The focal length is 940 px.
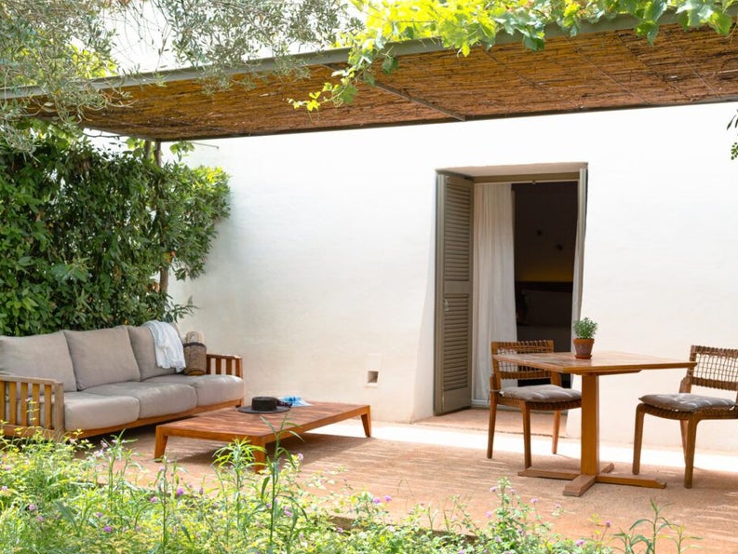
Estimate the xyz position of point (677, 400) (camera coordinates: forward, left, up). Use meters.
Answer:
(5.89, -1.94, -0.78)

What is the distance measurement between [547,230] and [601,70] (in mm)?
6114

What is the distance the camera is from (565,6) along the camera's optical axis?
14.2ft

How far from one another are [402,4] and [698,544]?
119 inches

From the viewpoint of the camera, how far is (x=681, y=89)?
18.8 ft

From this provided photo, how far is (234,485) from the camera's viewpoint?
15.3 feet

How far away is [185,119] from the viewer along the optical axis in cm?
717

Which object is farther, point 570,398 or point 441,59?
point 570,398

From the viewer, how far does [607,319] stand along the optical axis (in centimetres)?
779

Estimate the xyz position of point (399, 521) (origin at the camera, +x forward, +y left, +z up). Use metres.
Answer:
(4.83, -0.16, -1.25)

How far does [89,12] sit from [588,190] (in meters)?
4.79

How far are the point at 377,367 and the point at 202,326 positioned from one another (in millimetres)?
2024

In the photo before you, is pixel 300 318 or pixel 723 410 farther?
pixel 300 318

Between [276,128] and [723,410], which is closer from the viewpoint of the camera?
[723,410]

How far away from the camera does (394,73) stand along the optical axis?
537 cm

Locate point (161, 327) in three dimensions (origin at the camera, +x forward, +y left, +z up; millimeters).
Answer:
(8350, 1823, -441)

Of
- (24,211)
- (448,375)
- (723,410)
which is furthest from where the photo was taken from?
(448,375)

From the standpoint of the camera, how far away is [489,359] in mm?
9302

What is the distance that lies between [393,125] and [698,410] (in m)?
3.08

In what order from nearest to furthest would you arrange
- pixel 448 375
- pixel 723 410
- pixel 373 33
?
pixel 373 33 < pixel 723 410 < pixel 448 375

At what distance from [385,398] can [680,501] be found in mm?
3660

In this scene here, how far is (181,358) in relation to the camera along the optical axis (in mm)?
8349

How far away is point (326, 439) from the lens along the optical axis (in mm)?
7563
